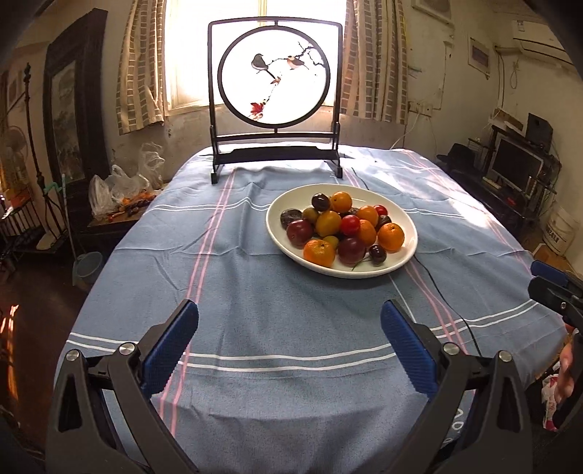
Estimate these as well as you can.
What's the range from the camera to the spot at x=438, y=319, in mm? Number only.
236

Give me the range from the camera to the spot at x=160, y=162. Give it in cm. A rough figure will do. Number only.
106

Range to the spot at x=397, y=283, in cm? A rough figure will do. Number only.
30

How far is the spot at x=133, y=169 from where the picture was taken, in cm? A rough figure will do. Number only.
116

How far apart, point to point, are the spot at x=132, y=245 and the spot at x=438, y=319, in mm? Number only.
501

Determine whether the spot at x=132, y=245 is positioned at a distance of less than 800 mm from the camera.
yes

